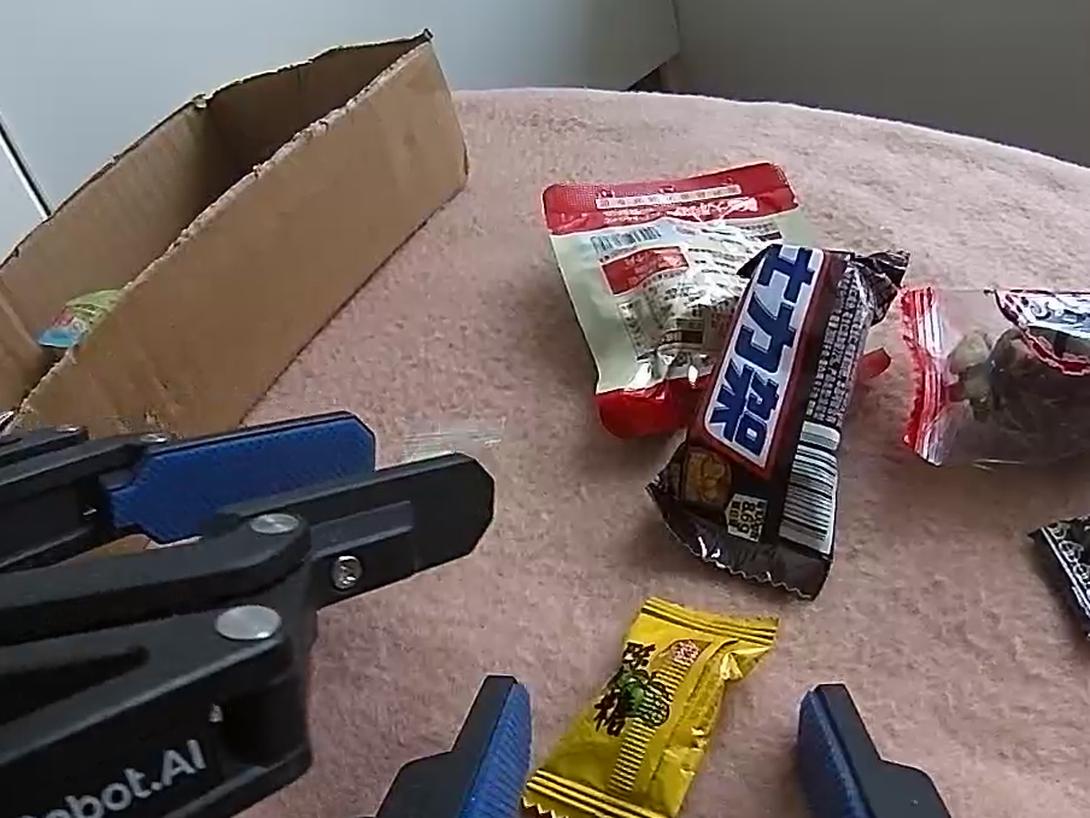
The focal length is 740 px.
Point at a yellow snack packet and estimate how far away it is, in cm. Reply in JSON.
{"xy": [615, 773], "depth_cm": 11.4}
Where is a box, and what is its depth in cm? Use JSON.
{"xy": [240, 223], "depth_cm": 17.0}
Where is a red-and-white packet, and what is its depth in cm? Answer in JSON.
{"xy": [655, 257], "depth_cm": 18.4}
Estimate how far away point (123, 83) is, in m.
0.26
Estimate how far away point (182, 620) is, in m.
0.06
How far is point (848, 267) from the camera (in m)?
0.15
